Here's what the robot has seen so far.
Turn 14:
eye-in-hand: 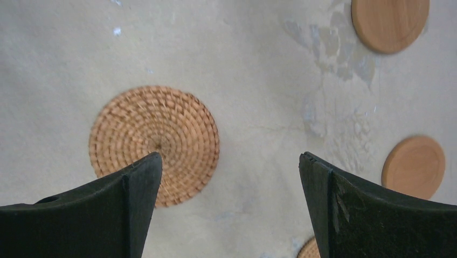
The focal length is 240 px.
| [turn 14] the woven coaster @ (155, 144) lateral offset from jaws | 2.6 inches to the left |
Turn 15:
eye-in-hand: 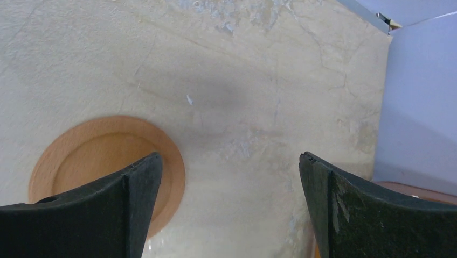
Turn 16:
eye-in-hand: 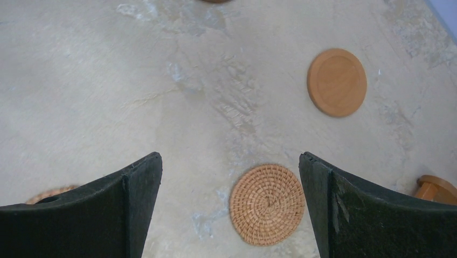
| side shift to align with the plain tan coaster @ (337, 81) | 5.5 inches to the right |
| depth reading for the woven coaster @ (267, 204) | 11.1 inches |
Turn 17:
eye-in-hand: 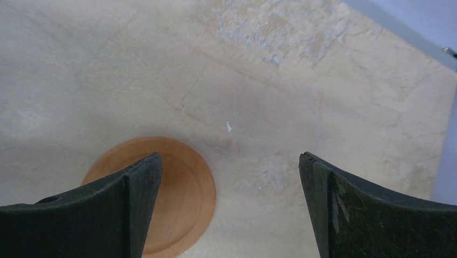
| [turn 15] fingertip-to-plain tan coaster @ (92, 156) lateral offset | 3.3 inches to the left |
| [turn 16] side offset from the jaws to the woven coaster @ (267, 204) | 1.7 inches to the right |
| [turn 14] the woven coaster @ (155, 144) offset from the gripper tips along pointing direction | 1.4 inches |
